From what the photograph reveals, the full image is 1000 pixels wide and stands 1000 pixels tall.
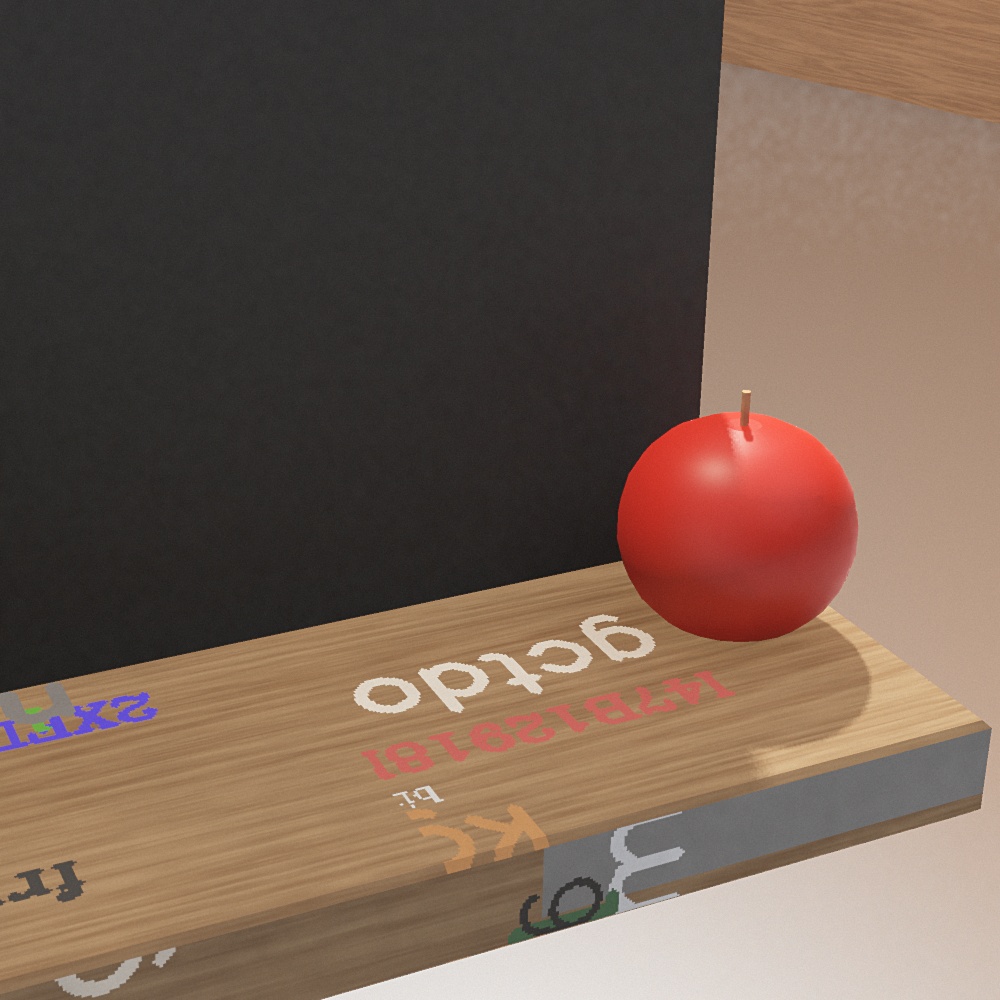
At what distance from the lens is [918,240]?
303.6 cm

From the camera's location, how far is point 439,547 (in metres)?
0.576

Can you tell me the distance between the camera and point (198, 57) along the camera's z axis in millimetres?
486

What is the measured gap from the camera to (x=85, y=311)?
49.8cm

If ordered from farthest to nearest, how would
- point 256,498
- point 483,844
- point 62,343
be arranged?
point 256,498
point 62,343
point 483,844

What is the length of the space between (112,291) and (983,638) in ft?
4.809

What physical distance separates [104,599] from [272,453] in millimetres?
62

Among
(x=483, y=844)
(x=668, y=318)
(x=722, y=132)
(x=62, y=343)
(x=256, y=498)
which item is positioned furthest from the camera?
(x=722, y=132)

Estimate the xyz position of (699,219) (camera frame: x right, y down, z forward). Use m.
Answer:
(0.059, -0.084, 0.573)

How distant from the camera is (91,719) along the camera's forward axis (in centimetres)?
51.7

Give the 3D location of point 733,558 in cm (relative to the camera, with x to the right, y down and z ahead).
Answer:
(6.4, 1.6, 52.5)

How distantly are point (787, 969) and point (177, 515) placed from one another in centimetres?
95.9

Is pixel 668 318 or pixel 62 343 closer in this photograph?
pixel 62 343

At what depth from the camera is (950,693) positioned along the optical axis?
1743 mm

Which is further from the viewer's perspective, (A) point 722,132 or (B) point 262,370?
(A) point 722,132

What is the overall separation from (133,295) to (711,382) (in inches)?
78.24

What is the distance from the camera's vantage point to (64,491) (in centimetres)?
51.5

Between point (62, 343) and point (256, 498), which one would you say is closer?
point (62, 343)

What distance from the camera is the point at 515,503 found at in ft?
1.910

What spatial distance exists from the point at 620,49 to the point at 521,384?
10.0 cm

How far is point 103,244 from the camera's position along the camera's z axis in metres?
0.493

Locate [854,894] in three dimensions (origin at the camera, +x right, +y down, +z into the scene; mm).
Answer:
(270, 301, 1464)
